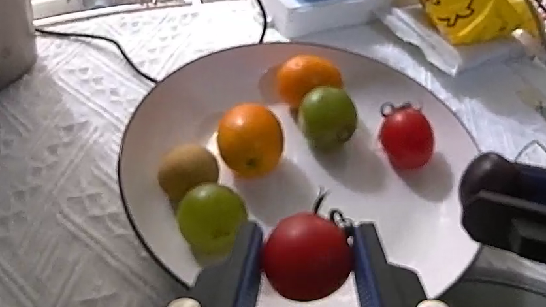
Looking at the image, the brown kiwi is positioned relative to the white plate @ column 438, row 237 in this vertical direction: up.
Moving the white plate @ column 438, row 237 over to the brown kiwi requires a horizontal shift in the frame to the left.
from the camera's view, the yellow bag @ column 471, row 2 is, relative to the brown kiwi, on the right.
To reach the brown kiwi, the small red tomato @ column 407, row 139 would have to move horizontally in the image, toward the left.
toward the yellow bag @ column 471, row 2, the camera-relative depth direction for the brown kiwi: farther
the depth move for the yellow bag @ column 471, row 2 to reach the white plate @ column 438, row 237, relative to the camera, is closer
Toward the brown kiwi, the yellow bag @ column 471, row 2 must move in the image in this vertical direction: down.
